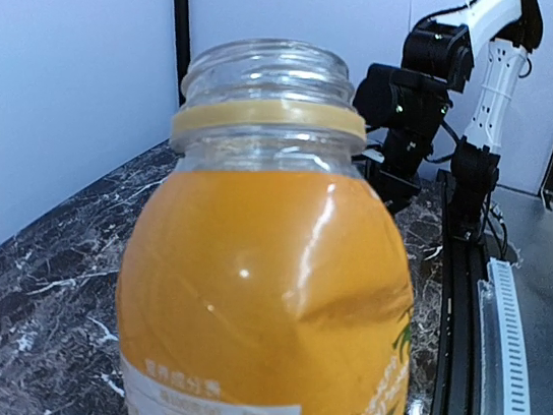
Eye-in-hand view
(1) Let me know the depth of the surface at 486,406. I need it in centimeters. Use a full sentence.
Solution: The surface at 486,406 has a depth from the camera of 28.8 cm.
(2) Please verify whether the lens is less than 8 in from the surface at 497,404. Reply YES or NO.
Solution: NO
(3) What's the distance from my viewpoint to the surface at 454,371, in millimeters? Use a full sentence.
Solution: Seen from the camera, the surface at 454,371 lies at a depth of 332 mm.
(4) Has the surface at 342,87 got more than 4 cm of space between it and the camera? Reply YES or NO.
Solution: YES
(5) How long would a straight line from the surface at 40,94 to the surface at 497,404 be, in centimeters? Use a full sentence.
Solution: Measured point to point, the surface at 40,94 and the surface at 497,404 are 86.3 cm apart.
